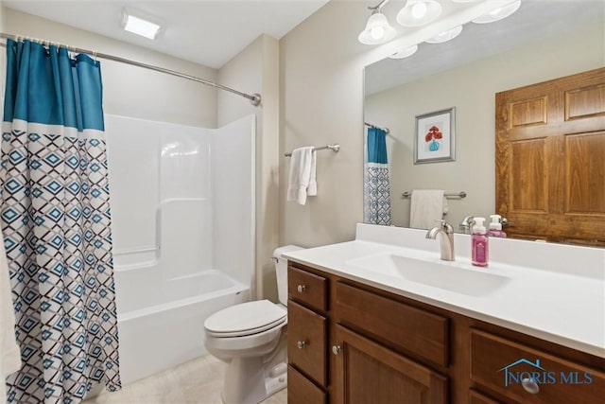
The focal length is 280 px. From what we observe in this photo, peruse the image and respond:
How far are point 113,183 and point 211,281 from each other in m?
1.17

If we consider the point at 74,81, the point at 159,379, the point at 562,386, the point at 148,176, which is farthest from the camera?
the point at 148,176

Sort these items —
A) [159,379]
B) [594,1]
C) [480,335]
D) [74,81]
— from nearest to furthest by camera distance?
1. [480,335]
2. [594,1]
3. [74,81]
4. [159,379]

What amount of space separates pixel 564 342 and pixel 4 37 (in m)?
2.30

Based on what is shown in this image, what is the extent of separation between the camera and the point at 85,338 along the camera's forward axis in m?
1.43

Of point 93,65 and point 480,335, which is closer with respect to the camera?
point 480,335

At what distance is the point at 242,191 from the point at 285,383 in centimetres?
138

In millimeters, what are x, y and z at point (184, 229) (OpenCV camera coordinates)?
(-1091, 254, 2570)

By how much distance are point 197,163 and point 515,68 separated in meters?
2.43

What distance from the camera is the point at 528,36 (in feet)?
3.29

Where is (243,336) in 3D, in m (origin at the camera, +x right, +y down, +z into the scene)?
(-0.30, 0.69, 1.42)

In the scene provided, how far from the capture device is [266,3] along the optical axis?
1.76m

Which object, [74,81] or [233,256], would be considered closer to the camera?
[74,81]

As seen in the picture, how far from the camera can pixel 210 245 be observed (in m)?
2.71

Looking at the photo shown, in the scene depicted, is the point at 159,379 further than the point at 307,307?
Yes

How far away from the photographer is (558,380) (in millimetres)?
536

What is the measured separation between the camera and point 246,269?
2.22 m

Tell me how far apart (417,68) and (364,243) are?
90cm

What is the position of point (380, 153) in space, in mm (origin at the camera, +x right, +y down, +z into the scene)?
(416, -257, 1480)

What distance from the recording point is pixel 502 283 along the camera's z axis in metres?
0.88

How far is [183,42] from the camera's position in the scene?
87.4 inches

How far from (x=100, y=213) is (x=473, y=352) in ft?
5.65

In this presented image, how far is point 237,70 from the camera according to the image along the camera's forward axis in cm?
242
